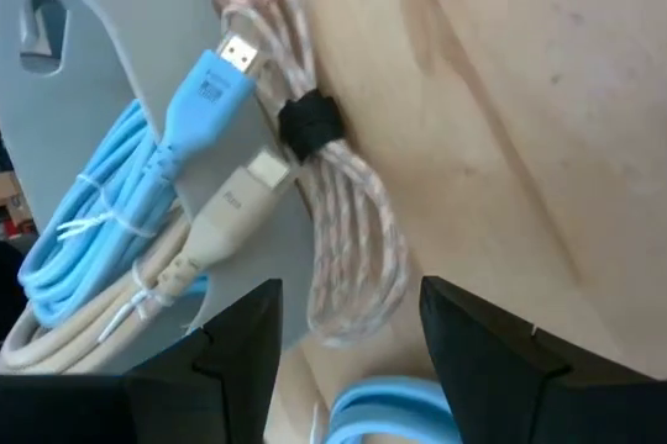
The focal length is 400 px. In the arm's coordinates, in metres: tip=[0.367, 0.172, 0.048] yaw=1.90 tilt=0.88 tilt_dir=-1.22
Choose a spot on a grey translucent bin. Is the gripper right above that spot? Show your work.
Grey translucent bin: pixel (51, 111)
Going straight down, the gripper lands at: (441, 250)
Error right in the picture ≈ -0.231 m
Error up in the picture ≈ 0.031 m
Picture right, in the arm's axes = (cos(yaw), sin(yaw)) = (cos(1.90), sin(1.90)) = (-0.323, 0.946)
Picture up, in the arm's axes = (-sin(yaw), cos(yaw)) = (-0.946, -0.323)
Move = error right × picture right + error up × picture up = -0.231 × (-0.323, 0.946) + 0.031 × (-0.946, -0.323) = (0.045, -0.229) m
New position = tip + move = (0.367, 0.172) + (0.045, -0.229) = (0.412, -0.057) m
Distance to move = √(0.045² + (-0.229)²) = 0.233 m
Lined up (within 0.02 m)? 0.233 ≥ 0.02, so no
